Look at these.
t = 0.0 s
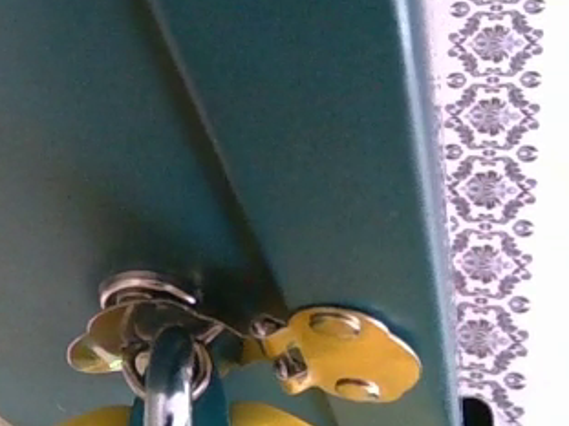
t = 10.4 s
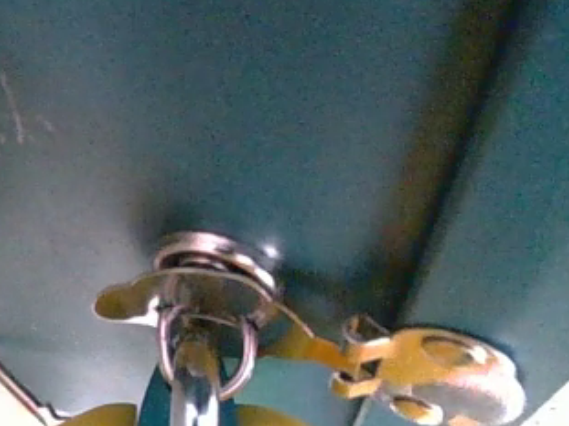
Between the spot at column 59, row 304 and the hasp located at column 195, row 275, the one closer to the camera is the hasp located at column 195, row 275.
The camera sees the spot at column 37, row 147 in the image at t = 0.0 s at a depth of 65 mm.
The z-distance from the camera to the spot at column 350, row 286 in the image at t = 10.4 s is 70 mm.
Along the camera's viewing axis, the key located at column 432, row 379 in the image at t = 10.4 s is 77 mm out.
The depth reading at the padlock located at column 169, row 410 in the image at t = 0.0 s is 69 mm.
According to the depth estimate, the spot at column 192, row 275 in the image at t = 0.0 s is 79 mm from the camera.
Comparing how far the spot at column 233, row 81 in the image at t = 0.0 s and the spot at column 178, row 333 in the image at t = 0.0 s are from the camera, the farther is the spot at column 178, row 333 in the image at t = 0.0 s.
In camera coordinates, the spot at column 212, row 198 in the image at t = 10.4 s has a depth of 62 mm.
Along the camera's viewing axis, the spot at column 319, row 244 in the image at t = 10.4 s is 65 mm out.
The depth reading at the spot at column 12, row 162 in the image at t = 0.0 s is 67 mm.
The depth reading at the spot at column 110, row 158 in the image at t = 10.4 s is 59 mm.
